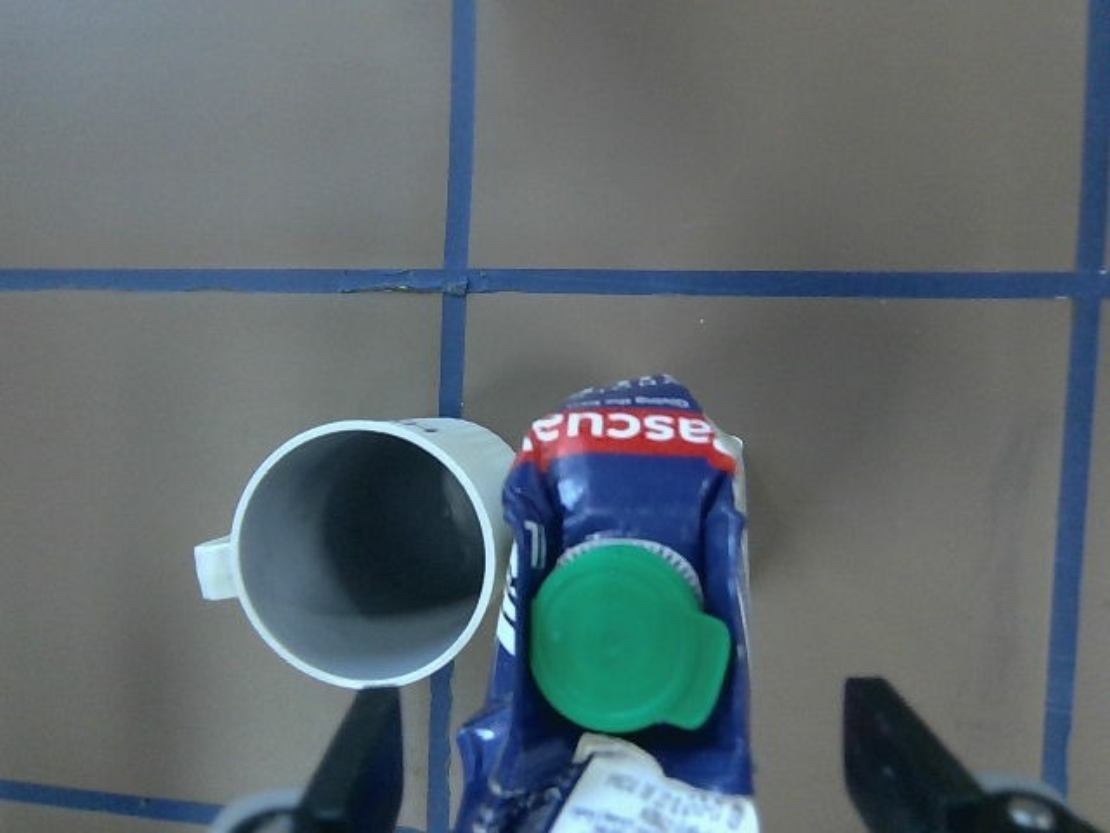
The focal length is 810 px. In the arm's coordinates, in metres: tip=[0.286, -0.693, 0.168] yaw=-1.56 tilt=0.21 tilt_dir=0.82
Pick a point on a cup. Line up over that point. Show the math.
Cup: at (359, 559)
Spot straight below the gripper: (617, 707)
Gap right in the picture: about -0.116 m
Gap up in the picture: about 0.007 m
Picture right, in the arm's axes = (cos(yaw), sin(yaw)) = (cos(-1.56), sin(-1.56)) = (0.011, -1.000)
Picture up, in the arm's axes = (-sin(yaw), cos(yaw)) = (1.000, 0.011)
Move = gap right * picture right + gap up * picture up = -0.116 * (0.011, -1.000) + 0.007 * (1.000, 0.011) = (0.006, 0.116) m
Target = tip + move = (0.286, -0.693) + (0.006, 0.116) = (0.292, -0.577) m
Length of the move = sqrt(0.006^2 + 0.116^2) = 0.116 m
Lined up before moving (within 0.02 m)? 0.116 >= 0.02, so no
